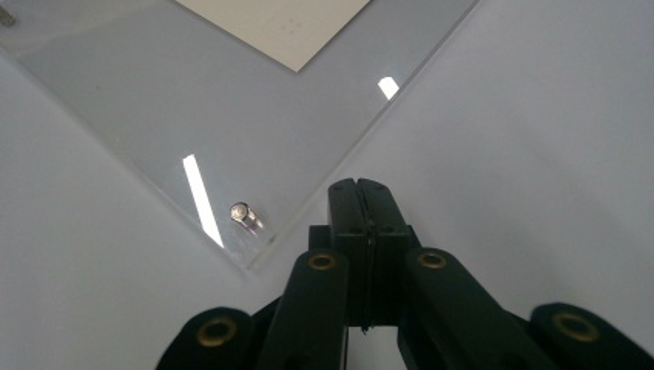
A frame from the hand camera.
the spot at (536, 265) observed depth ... 15 cm.
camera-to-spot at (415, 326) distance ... 7 cm.
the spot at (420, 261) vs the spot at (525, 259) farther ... The spot at (525, 259).
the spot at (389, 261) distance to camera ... 8 cm.
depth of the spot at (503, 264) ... 15 cm.
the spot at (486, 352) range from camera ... 5 cm.
